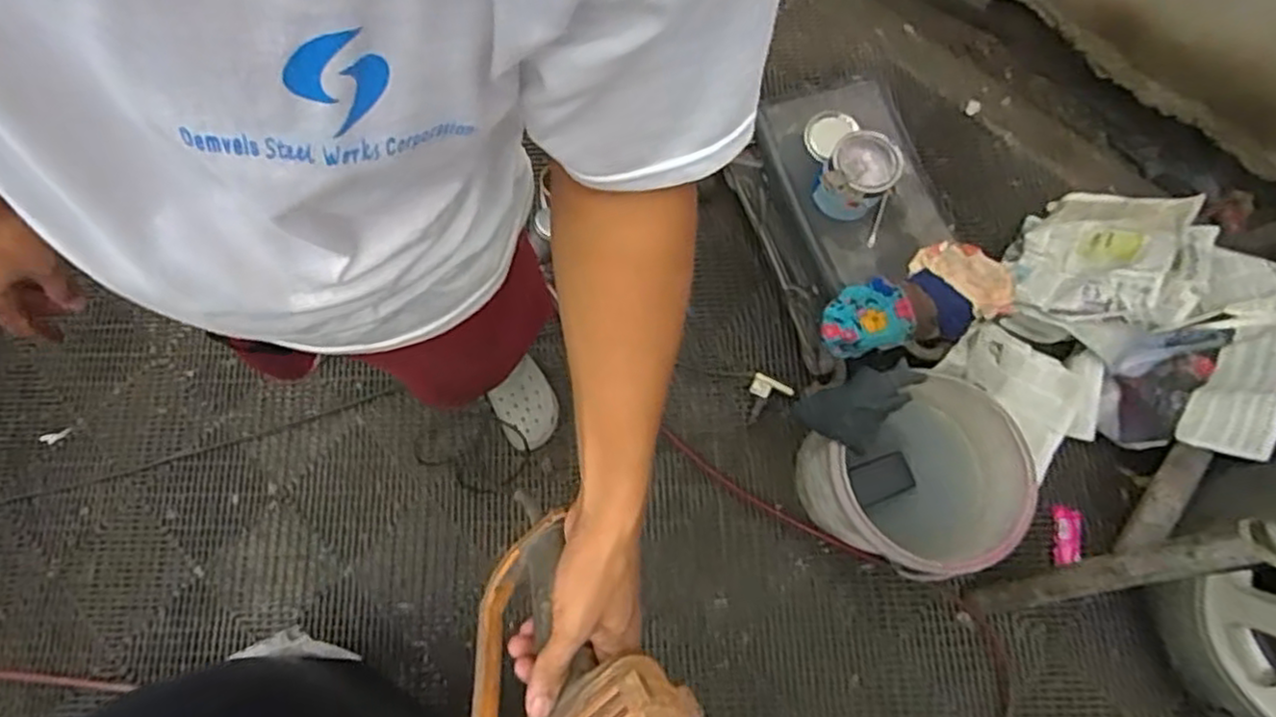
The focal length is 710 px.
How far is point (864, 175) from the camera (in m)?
1.090
